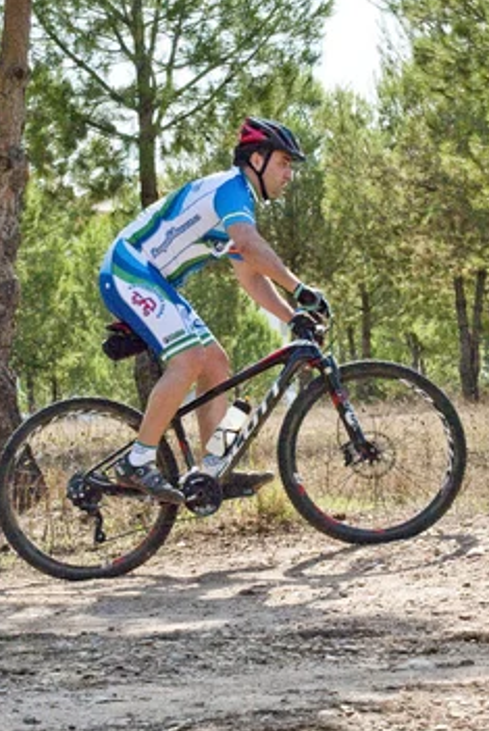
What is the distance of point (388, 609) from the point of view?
5919 millimetres

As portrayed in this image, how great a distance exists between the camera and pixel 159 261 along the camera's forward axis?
6.92 meters

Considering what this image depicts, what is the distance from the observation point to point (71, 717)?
4182 mm

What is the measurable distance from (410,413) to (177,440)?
1.23 m

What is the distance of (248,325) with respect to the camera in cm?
4644

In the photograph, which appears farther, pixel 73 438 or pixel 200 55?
pixel 200 55

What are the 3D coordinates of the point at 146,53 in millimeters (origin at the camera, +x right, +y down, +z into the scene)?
(-1182, -3773, 17636)

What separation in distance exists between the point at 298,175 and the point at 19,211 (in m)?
18.5

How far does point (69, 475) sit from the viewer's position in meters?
7.76

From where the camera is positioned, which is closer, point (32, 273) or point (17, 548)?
point (17, 548)

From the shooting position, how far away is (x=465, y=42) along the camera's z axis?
62.0ft

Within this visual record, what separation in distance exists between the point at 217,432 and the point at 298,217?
21.7m

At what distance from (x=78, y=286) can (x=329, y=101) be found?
14.8 metres

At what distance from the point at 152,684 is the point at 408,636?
1086 millimetres

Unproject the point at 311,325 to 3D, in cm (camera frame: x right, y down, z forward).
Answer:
(32, -19, 715)

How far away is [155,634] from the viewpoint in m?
5.65

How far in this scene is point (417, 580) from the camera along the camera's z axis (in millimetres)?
6486

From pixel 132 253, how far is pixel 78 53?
11347 millimetres

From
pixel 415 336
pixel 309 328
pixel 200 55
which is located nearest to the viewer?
pixel 309 328

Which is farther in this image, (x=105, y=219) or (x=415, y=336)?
(x=415, y=336)

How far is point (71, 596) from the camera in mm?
6923

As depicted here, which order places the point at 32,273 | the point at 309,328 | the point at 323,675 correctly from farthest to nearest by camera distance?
the point at 32,273, the point at 309,328, the point at 323,675

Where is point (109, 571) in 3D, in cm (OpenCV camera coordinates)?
(-68, 103, 736)
